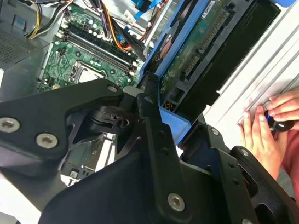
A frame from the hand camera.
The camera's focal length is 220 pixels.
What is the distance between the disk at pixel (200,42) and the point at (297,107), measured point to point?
41.6 centimetres
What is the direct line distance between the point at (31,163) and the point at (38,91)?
47.5 centimetres
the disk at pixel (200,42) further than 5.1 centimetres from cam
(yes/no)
yes
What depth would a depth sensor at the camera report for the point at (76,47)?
42.7 centimetres
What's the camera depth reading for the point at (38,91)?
48.6 centimetres
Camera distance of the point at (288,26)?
41.1 centimetres
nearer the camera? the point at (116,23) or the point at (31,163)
the point at (31,163)
